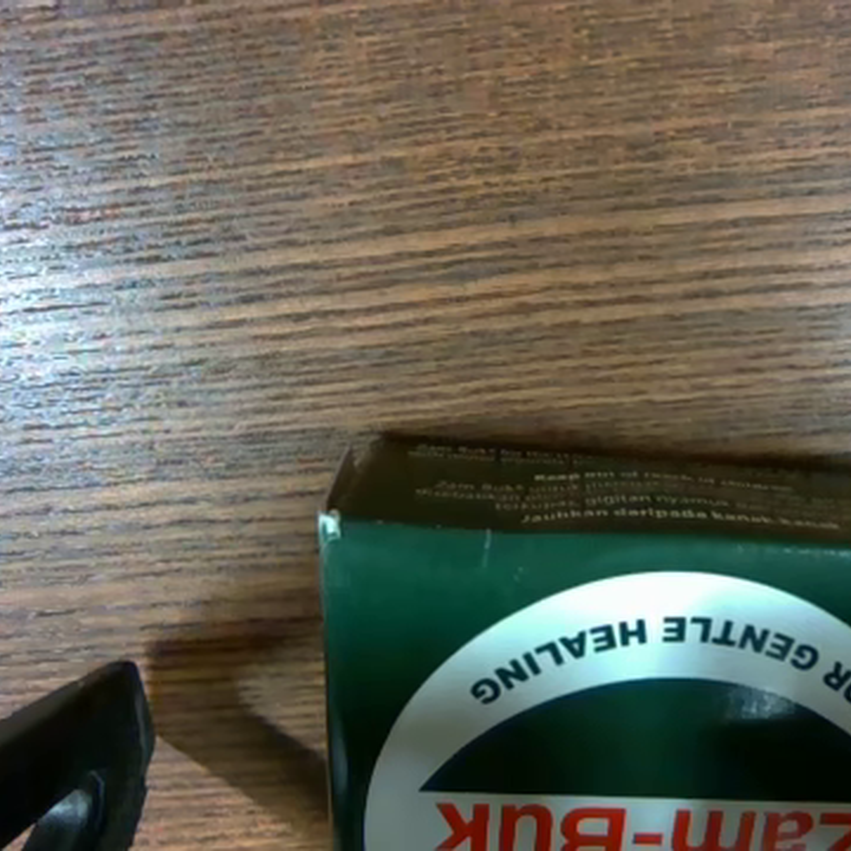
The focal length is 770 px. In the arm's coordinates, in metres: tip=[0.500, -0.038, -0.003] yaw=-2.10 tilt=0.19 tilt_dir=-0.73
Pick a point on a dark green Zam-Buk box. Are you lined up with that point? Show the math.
Dark green Zam-Buk box: at (660, 589)
Going straight down, the gripper lands at: (532, 704)
Error right in the image ≈ 0.011 m
Error up in the image ≈ 0.025 m
Image right, in the arm's axes = (cos(yaw), sin(yaw)) = (cos(-2.10), sin(-2.10)) = (-0.505, -0.863)
Image up, in the arm's axes = (-sin(yaw), cos(yaw)) = (0.863, -0.505)
Move = error right · image right + error up · image up = 0.011 · (-0.505, -0.863) + 0.025 · (0.863, -0.505) = (0.016, -0.022) m
Goal = tip + move = (0.500, -0.038) + (0.016, -0.022) = (0.516, -0.060) m
Length of the move = √(0.016² + (-0.022)²) = 0.027 m
Lined up (within 0.02 m)? 0.027 ≥ 0.02, so no
